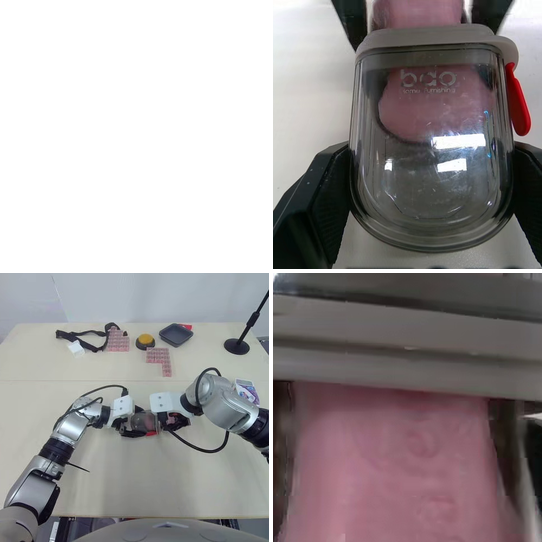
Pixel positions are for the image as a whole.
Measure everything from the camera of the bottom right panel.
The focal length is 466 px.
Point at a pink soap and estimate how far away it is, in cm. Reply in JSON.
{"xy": [393, 530], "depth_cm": 7.7}
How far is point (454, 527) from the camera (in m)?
0.078
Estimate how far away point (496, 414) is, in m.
0.085
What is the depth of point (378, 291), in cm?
7.3
